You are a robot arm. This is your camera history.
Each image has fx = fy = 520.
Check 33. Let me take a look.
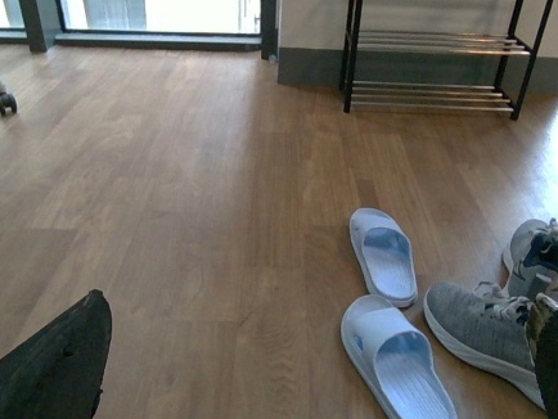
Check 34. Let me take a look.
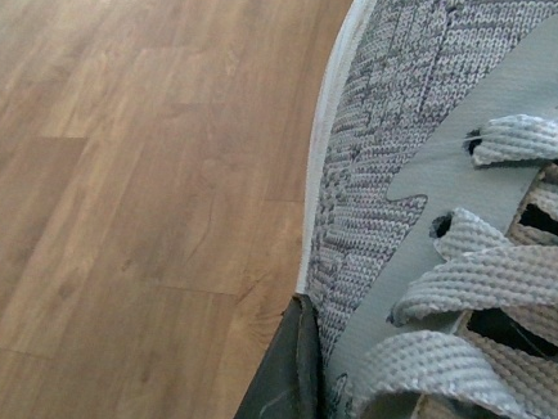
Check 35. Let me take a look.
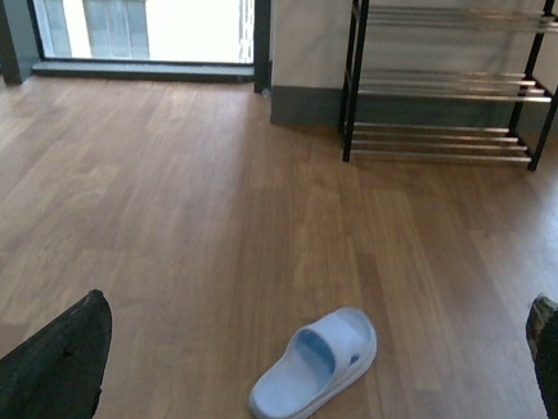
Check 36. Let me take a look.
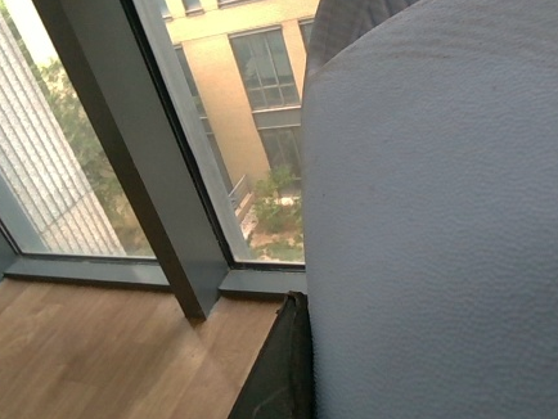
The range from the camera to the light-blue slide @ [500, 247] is 6.4 centimetres.
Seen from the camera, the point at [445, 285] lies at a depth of 6.6 centimetres.
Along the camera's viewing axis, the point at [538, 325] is 6.3 centimetres out.
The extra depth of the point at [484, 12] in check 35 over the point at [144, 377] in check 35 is 53.3 centimetres.
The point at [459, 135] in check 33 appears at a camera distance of 131.4 centimetres.
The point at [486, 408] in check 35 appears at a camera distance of 67.0 centimetres.
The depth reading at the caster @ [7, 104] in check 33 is 142.4 centimetres.
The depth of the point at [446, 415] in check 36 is 6.5 centimetres.
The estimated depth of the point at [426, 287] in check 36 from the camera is 6.8 centimetres.
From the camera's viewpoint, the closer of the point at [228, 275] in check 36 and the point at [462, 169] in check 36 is the point at [462, 169] in check 36.
